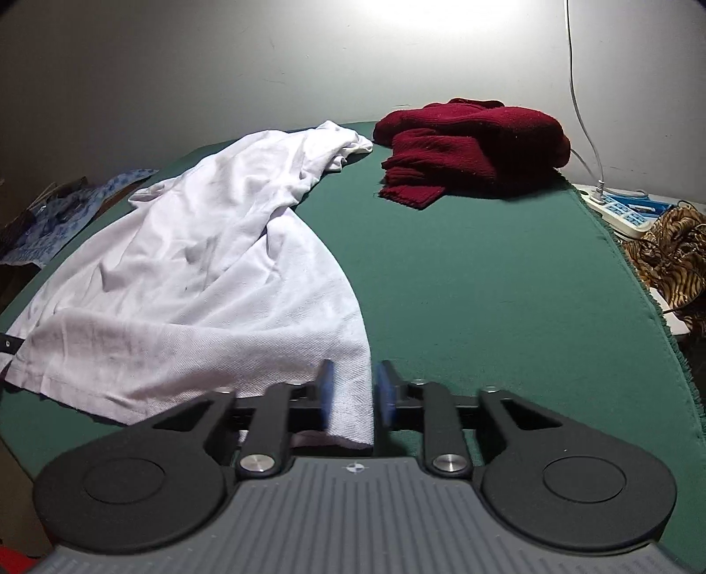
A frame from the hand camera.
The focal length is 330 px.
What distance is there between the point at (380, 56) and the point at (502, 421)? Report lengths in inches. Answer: ~29.2 inches
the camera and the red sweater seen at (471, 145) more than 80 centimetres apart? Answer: no
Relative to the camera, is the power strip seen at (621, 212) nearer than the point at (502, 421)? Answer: no
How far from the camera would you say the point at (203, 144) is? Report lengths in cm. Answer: ~77.6 centimetres
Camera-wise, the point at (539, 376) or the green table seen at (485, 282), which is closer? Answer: the point at (539, 376)
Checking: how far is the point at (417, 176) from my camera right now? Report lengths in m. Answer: ~0.343 metres
